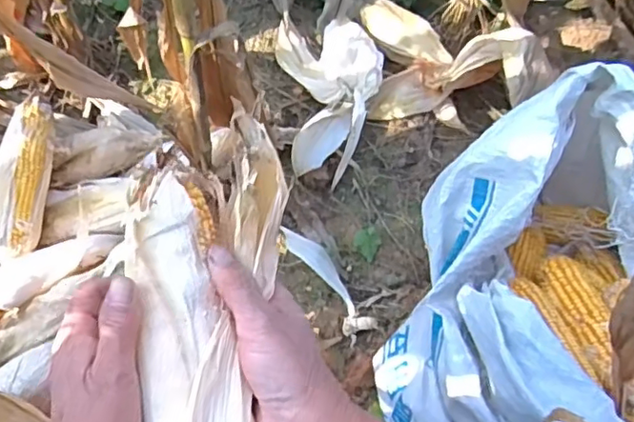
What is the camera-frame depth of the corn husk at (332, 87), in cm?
90.4
